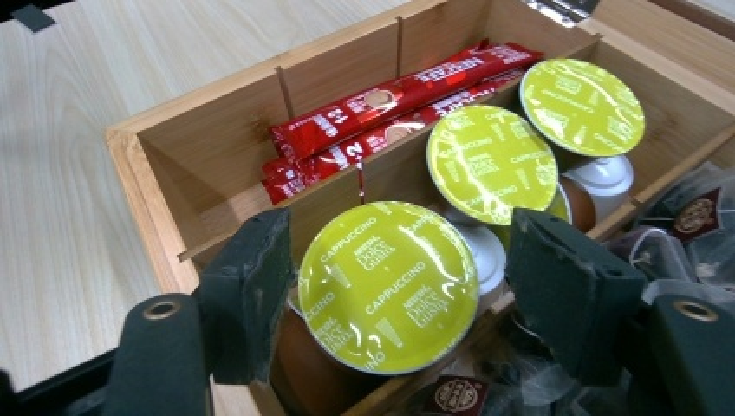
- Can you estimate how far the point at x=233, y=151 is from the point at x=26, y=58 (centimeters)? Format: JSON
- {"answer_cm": 26.4}
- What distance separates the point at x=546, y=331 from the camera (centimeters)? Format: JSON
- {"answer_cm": 7.9}
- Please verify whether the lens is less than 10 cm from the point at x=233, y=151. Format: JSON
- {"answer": false}
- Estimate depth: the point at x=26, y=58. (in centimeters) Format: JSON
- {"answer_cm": 31.2}
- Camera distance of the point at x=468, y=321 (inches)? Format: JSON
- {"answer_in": 4.1}
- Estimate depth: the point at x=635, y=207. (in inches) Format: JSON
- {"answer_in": 5.1}
